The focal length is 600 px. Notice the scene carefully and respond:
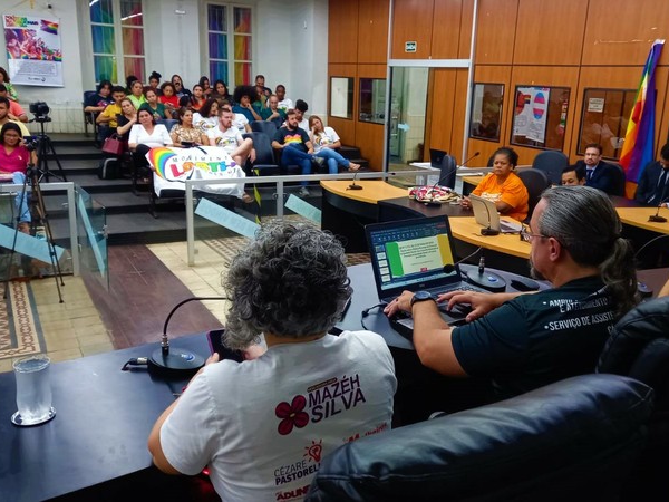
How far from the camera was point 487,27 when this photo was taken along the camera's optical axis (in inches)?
314

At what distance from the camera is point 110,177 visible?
7.69 metres

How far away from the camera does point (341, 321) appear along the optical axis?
6.98 feet

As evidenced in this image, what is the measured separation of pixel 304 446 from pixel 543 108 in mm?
6988

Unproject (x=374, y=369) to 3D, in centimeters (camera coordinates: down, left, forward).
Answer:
(24, -8, 123)

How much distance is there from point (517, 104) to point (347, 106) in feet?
13.7

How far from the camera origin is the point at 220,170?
6.63 meters

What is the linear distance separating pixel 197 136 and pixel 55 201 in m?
2.75

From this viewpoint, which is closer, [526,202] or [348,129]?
[526,202]

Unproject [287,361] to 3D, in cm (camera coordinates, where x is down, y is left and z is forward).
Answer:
(21, 9, 114)

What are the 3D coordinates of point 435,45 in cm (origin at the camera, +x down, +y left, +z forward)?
(-306, -150, 891)

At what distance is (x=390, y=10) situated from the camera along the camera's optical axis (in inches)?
386

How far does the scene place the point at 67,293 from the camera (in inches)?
182

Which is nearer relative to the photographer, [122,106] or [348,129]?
[122,106]

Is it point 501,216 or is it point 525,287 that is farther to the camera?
point 501,216

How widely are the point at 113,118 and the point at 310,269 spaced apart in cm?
789

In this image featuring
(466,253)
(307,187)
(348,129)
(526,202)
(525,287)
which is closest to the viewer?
(525,287)

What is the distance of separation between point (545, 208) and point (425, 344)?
522 mm

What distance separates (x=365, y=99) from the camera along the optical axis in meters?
10.6

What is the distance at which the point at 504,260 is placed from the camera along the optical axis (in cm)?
342

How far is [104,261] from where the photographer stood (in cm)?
453

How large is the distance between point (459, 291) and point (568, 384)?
1.34 m

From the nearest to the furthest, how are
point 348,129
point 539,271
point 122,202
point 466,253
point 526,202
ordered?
point 539,271 < point 466,253 < point 526,202 < point 122,202 < point 348,129
